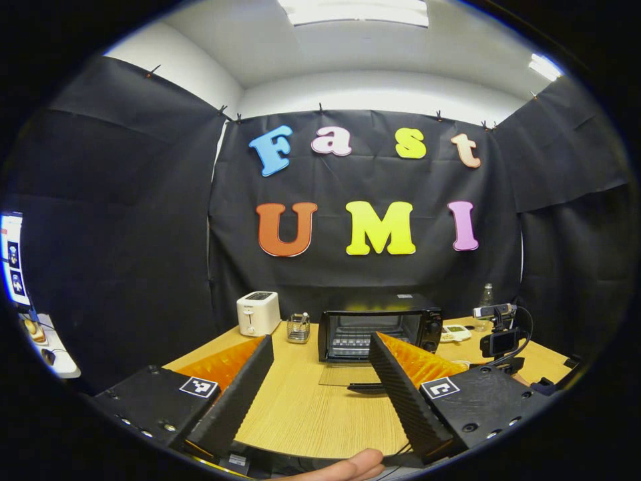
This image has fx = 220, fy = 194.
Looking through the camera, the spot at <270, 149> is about forty-three inches away.
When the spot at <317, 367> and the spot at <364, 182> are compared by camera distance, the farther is the spot at <364, 182>.
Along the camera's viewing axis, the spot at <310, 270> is thirty-eight inches out.
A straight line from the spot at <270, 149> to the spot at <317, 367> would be forty-six inches long.
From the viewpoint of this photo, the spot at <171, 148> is twenty-eight inches away.
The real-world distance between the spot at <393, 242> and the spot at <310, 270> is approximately sixteen inches.
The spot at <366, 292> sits thirty-six inches from the camera.
